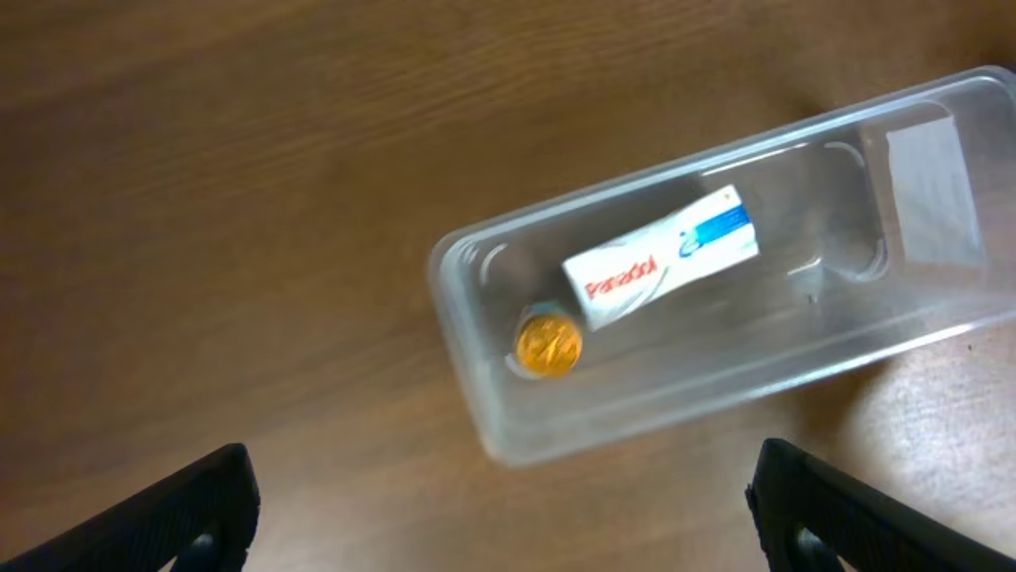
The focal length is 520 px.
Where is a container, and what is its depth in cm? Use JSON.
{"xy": [461, 324], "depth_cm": 37.0}
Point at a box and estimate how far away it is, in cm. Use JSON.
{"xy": [659, 259], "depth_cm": 32.7}
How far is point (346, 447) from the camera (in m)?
0.380
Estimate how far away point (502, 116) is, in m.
0.353
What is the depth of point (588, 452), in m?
0.381
